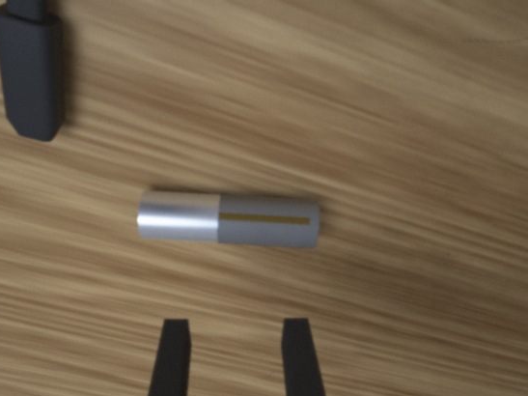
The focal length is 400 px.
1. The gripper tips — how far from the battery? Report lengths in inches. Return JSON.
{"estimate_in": 1.8}
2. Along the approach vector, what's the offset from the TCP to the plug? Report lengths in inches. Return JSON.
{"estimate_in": 2.0}
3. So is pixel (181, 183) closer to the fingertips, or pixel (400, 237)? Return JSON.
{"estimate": "pixel (181, 183)"}
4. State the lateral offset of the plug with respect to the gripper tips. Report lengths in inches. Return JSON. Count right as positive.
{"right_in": -2.3}
